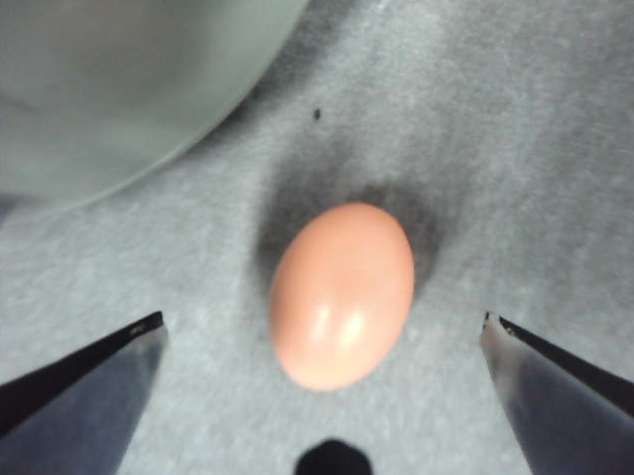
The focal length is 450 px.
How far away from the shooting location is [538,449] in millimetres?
105

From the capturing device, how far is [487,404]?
0.529 ft

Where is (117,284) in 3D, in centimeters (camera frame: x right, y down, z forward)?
(-7.7, 1.8, 17.9)

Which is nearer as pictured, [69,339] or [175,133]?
[175,133]

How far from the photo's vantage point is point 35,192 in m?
0.121

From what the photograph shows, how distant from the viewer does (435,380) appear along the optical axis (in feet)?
0.536

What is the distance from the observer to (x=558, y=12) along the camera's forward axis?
15.2cm

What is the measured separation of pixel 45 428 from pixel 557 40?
178 millimetres

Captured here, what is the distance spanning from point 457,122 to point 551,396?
0.313ft

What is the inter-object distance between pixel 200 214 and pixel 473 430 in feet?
0.416

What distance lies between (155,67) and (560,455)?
15.9 cm

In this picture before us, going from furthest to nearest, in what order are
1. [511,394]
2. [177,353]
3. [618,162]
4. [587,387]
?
1. [177,353]
2. [618,162]
3. [511,394]
4. [587,387]

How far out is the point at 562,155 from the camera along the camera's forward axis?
154mm

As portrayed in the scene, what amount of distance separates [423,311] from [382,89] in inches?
3.19

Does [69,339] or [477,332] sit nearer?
[477,332]

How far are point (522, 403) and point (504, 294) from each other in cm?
5.4

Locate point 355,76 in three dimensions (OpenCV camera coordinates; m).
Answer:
(0.014, -0.057, 0.162)

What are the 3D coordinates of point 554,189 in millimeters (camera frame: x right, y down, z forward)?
(81, -16, 155)

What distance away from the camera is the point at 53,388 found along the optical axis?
0.284 feet

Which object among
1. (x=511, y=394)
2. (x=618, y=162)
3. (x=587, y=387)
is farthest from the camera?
(x=618, y=162)

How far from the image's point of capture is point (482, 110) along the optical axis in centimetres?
15.7

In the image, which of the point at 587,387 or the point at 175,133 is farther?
the point at 175,133

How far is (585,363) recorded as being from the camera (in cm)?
9.9
